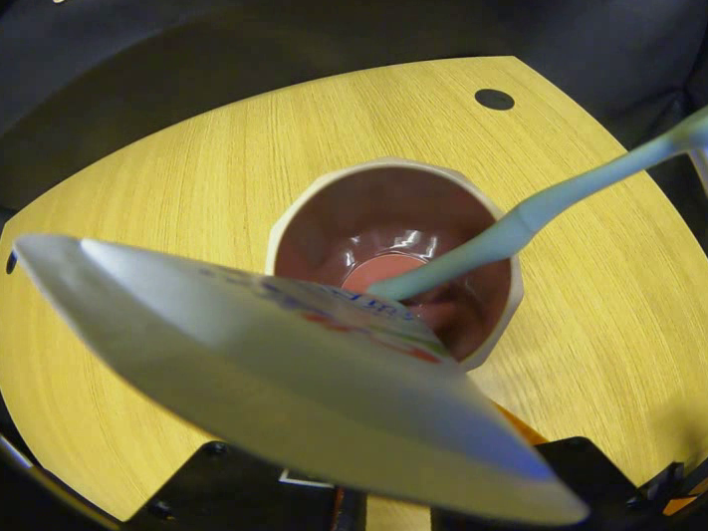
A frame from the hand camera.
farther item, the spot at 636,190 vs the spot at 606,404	The spot at 636,190
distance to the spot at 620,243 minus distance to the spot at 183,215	-85 millimeters
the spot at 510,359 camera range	268 millimeters
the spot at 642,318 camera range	252 millimeters
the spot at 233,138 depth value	414 millimeters
